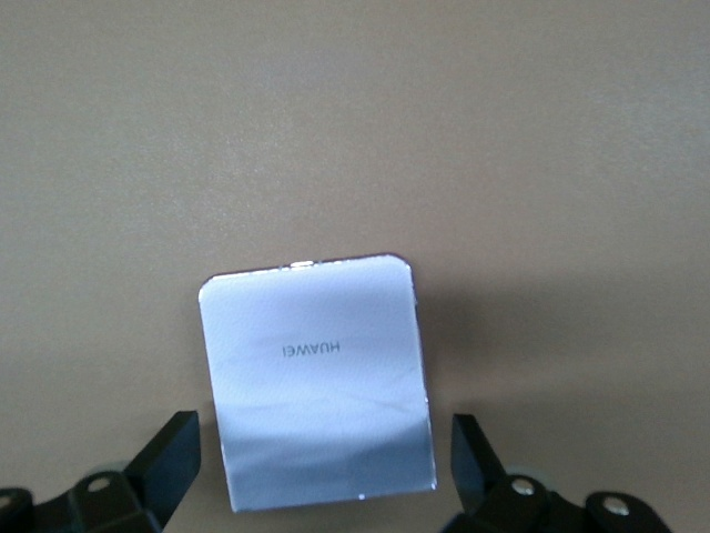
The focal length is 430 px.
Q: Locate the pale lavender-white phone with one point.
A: (x=316, y=378)
